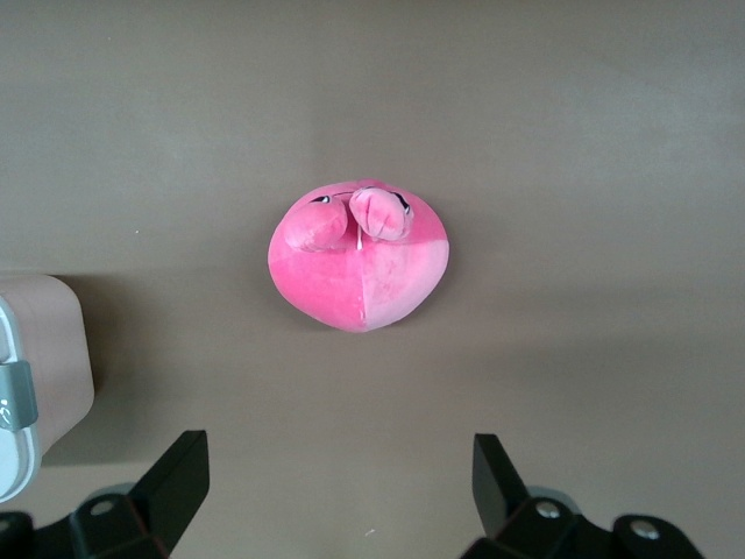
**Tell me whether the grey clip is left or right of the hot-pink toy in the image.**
Left

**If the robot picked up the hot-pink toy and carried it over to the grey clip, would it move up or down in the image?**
Down

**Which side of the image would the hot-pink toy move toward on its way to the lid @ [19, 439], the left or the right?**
Left

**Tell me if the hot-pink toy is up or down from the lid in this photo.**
Up

